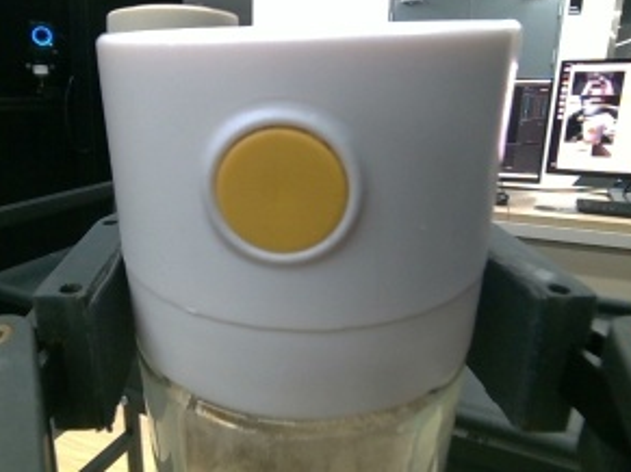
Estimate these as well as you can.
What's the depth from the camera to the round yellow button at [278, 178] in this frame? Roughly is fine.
6 cm

